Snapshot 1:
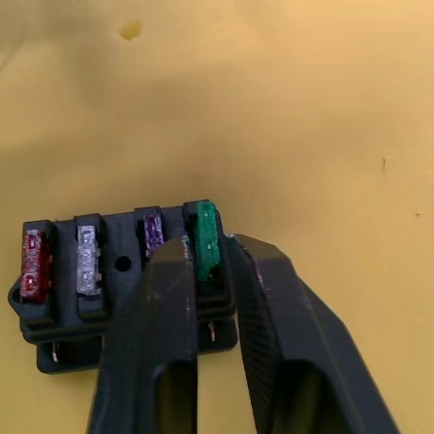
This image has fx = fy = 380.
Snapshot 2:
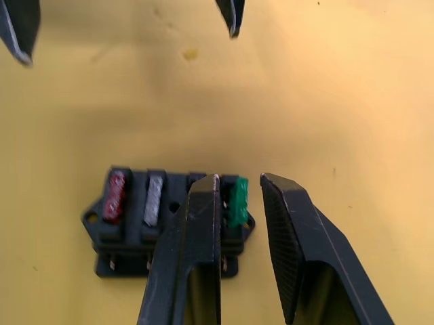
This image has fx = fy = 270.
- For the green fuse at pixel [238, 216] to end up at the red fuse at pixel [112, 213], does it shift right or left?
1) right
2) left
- 2)
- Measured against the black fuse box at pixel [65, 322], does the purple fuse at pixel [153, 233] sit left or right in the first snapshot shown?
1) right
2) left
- 1)
